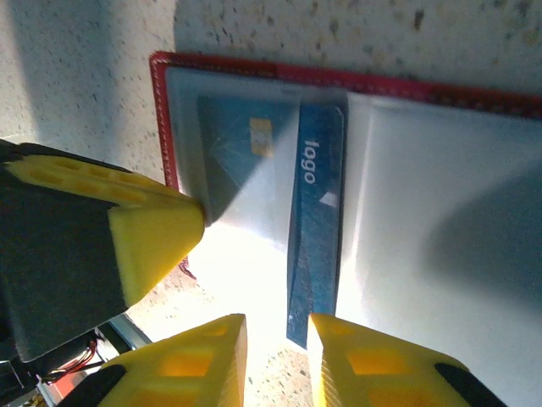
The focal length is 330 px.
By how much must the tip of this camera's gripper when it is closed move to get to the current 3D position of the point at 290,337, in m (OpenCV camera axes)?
(0.006, 0.019, 0.043)

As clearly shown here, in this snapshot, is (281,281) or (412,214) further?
(281,281)

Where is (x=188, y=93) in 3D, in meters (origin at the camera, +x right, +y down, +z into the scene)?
(-0.031, -0.043, 0.124)

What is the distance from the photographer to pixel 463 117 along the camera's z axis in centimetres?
6.9

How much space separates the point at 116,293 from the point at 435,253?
0.310ft

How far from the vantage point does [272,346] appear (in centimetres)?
15.1

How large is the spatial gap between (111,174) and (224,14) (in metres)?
0.071

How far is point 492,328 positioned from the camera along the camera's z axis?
81 mm

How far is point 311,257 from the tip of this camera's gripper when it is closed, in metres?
0.027

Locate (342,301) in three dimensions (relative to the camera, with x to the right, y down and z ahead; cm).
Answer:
(2.3, 3.1, 10.9)

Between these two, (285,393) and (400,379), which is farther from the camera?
(285,393)

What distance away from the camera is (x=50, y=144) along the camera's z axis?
0.860 ft

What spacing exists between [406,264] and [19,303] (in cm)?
11.0

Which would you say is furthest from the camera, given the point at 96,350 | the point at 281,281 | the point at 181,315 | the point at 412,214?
the point at 96,350

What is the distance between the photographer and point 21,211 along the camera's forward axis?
0.285 feet

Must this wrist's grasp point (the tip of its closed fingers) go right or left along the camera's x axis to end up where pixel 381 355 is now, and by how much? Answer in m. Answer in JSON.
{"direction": "right", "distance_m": 0.022}

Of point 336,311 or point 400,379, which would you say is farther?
point 336,311

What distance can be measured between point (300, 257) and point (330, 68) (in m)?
0.060

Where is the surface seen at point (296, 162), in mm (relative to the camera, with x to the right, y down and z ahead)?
(7, -13, 100)

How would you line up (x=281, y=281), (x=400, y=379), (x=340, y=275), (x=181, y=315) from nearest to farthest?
(x=400, y=379)
(x=340, y=275)
(x=281, y=281)
(x=181, y=315)

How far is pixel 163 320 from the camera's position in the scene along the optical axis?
0.233 meters

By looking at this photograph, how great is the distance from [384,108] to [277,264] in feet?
0.223

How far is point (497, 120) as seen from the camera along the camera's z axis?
6.6cm

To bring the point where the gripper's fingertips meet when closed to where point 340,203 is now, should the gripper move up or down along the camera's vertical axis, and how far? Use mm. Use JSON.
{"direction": "up", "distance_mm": 36}

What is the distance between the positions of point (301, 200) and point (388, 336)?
0.151 ft

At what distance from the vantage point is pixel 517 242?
7.1 cm

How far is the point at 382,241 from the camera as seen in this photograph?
0.092 m
